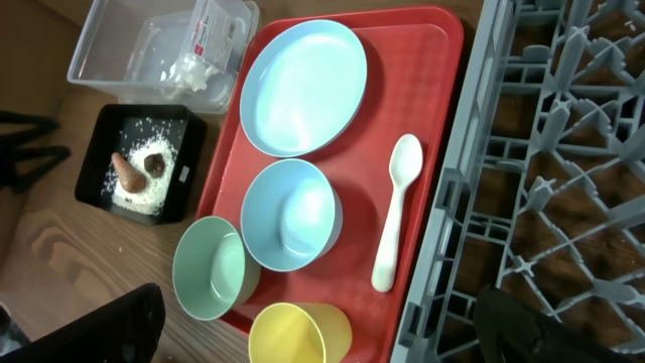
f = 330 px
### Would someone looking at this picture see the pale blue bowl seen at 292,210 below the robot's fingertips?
No

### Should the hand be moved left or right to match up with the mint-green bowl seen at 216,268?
Left

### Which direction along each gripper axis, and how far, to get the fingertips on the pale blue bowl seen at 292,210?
3.4 cm to the left, then 12.4 cm down, then 27.0 cm forward

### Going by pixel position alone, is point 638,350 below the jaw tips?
Yes

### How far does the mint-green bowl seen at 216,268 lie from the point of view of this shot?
Around 42.5 cm

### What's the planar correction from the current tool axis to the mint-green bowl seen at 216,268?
13.6 cm to the left, then 21.0 cm down

